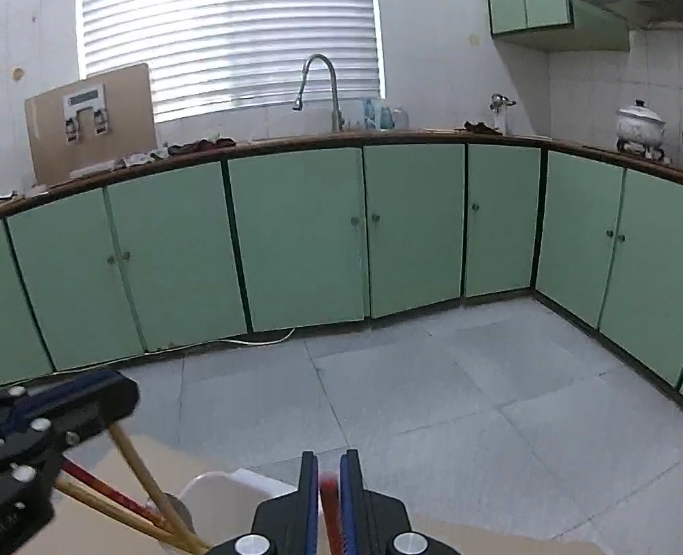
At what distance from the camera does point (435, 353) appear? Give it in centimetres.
Roughly 154 cm from the viewpoint.
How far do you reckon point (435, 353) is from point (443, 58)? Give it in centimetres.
155 cm or so.
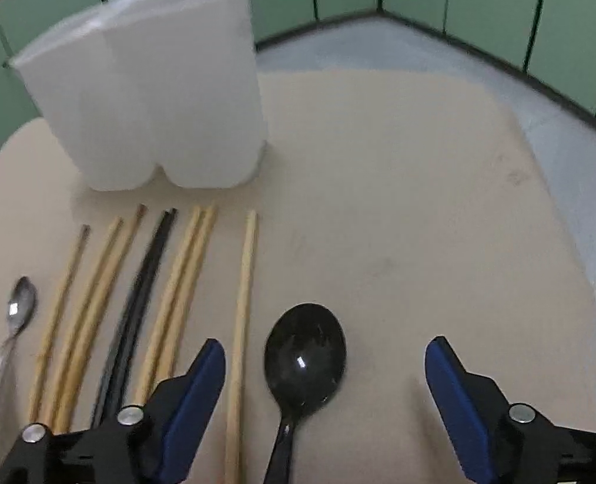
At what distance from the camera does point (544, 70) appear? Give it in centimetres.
Roughly 107 cm from the viewpoint.
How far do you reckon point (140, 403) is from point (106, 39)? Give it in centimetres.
17 cm or so.
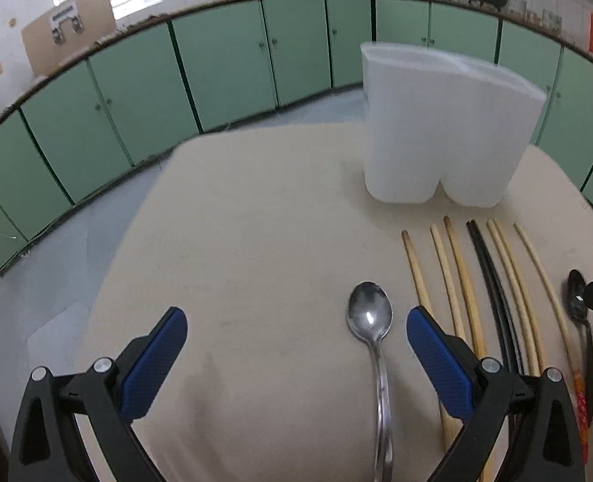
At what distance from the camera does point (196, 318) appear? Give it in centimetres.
Roughly 17 cm from the viewpoint.
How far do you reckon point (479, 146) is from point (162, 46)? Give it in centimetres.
138 cm or so.
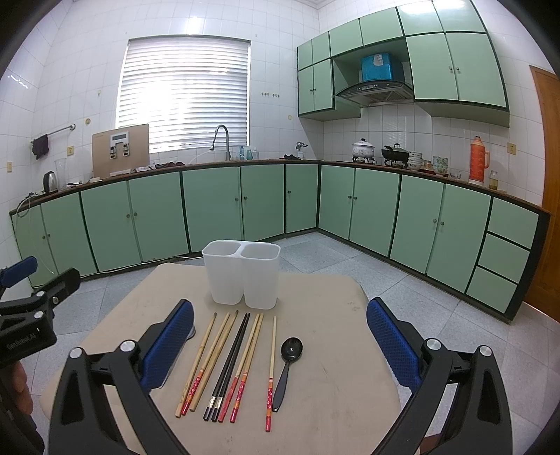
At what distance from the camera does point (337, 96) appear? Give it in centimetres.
Roughly 183 cm from the viewpoint.
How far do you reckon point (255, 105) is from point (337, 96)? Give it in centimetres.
91 cm or so.
